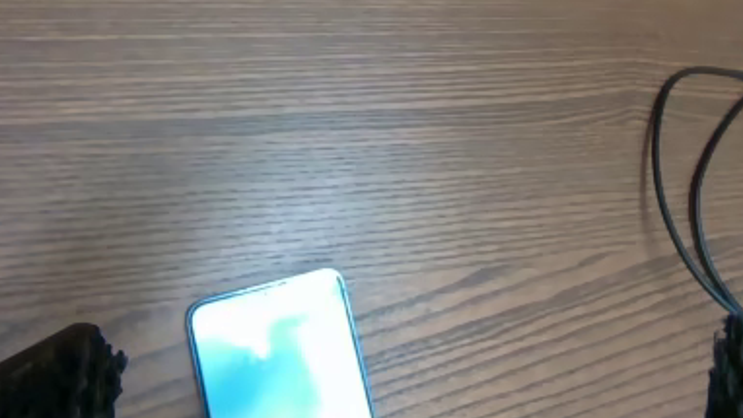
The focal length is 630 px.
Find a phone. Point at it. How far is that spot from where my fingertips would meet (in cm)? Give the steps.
Where the fingertips would meet: pixel (413, 356), depth ≈ 9.5 cm
Phone: pixel (273, 337), depth ≈ 30.1 cm
Forward = object depth - fingertip depth = 30.1 - 9.5 = 20.6 cm
Right of the fingertips ≈ -6.9 cm
Down from the fingertips ≈ 6.4 cm
Straight-line distance = sqrt(forward^2 + right^2 + down^2) = sqrt(20.6^2 + (-6.9)^2 + 6.4^2) = 22.6 cm
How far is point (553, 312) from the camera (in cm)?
36.2
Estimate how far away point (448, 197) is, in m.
0.358
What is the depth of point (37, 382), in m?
0.076
